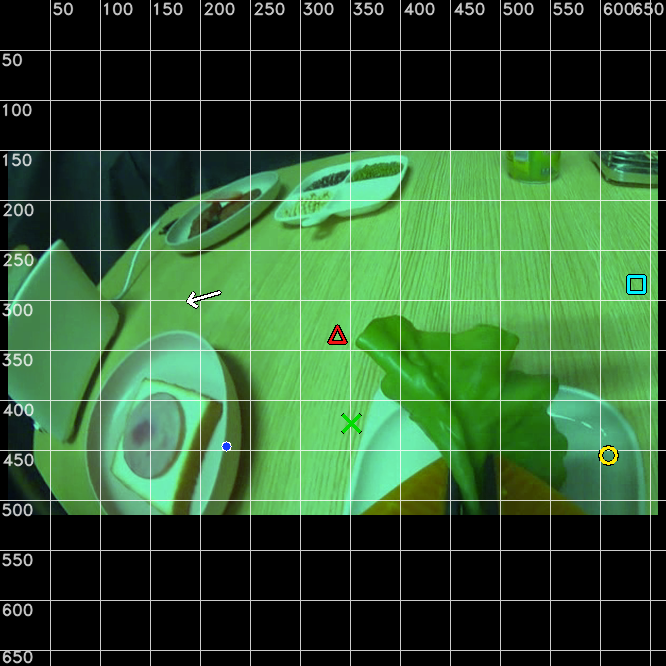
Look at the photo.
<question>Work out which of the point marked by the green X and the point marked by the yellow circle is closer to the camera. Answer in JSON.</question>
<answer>{"value": "point marked by the yellow circle"}</answer>
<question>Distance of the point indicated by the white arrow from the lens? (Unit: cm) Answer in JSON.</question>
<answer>{"value_cm": 39.8}</answer>
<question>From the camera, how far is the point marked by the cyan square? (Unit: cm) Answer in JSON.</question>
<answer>{"value_cm": 17.4}</answer>
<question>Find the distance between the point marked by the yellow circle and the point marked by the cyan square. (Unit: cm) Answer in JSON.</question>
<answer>{"value_cm": 15.0}</answer>
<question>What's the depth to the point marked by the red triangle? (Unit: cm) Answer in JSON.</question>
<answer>{"value_cm": 26.2}</answer>
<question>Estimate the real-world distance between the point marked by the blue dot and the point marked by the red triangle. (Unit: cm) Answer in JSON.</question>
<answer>{"value_cm": 12.4}</answer>
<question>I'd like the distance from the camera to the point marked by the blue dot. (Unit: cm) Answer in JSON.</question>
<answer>{"value_cm": 19.7}</answer>
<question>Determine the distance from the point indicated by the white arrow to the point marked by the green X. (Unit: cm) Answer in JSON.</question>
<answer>{"value_cm": 28.7}</answer>
